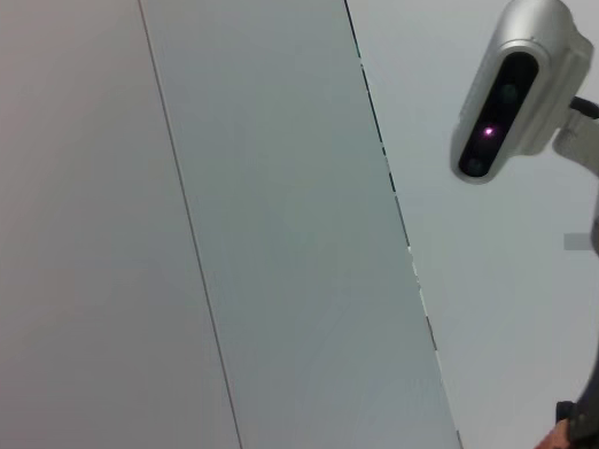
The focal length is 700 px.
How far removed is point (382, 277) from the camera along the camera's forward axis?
841 mm

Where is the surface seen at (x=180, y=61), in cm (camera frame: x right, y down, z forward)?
(-10.6, -14.5, 62.1)

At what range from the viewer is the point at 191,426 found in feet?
1.722

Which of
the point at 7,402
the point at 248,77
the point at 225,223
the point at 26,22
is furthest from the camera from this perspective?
the point at 248,77

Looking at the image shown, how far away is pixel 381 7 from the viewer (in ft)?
2.906

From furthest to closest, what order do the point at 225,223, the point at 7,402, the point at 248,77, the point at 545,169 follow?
the point at 545,169
the point at 248,77
the point at 225,223
the point at 7,402

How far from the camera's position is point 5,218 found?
434 mm

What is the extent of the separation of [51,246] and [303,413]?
0.301 m

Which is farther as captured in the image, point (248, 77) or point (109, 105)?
point (248, 77)

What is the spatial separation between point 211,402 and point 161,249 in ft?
0.414

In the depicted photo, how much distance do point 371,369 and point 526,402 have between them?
222 mm

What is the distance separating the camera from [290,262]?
68.7cm

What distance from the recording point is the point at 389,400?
78.7 centimetres

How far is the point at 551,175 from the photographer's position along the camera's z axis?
32.09 inches

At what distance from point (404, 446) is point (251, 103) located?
415 millimetres

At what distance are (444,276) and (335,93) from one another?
26.9cm

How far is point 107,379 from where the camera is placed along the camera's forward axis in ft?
1.543

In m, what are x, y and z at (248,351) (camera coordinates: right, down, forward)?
(-0.044, 0.110, 0.602)

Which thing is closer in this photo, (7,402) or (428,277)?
(7,402)

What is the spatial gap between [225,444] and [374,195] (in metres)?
0.409

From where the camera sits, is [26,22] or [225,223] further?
[225,223]

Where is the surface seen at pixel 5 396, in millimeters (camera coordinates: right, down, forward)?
(-171, 100, 407)

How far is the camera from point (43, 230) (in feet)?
1.492
